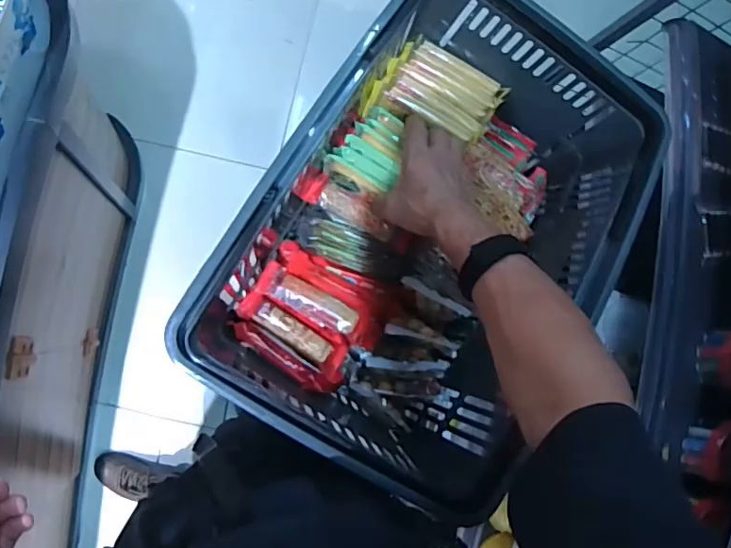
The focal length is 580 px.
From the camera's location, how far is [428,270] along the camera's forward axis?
0.66m

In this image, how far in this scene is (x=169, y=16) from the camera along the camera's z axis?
1.26 metres

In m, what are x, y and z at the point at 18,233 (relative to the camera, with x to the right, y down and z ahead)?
(-0.372, -0.039, 0.545)

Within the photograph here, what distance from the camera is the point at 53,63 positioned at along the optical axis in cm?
53.9

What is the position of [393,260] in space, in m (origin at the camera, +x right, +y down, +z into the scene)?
(0.030, -0.015, 0.636)

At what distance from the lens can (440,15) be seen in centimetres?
60.3

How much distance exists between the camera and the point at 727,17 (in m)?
0.67

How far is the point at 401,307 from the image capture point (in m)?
0.64

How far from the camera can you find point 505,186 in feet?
2.30

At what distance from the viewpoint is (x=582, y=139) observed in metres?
0.68

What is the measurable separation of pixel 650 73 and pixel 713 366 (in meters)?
0.54

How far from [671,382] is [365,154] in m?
0.44

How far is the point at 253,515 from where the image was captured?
37.9 centimetres

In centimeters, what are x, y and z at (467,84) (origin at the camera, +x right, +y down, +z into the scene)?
(11.8, -21.5, 63.4)
